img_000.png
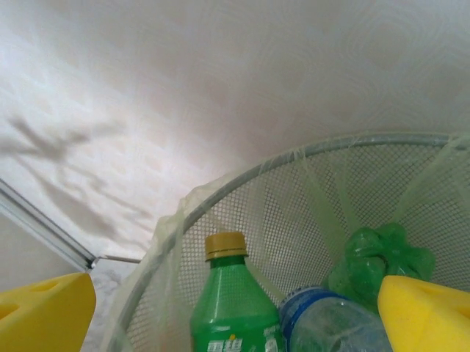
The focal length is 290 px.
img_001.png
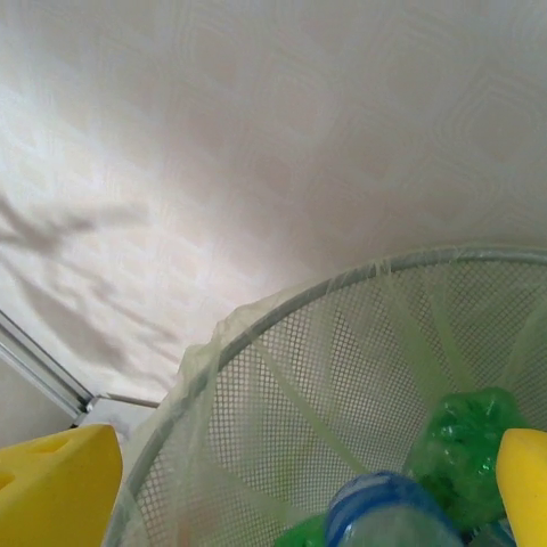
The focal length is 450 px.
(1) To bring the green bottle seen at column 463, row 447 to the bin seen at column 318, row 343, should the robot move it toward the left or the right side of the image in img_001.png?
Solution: left
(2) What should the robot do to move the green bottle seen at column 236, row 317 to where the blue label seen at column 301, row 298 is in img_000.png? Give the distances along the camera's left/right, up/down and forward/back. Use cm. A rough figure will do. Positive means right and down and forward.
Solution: +5, +0, +2
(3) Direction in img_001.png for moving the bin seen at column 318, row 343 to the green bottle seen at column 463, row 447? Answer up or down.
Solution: down
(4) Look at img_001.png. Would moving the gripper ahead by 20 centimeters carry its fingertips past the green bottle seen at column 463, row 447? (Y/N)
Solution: Y
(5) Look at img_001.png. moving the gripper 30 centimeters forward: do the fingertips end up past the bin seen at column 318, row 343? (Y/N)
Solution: Y
